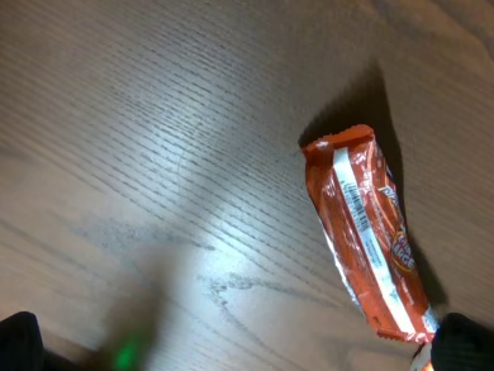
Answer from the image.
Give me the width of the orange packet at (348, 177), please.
~4.6 centimeters
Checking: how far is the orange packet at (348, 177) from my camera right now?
~23.4 centimeters
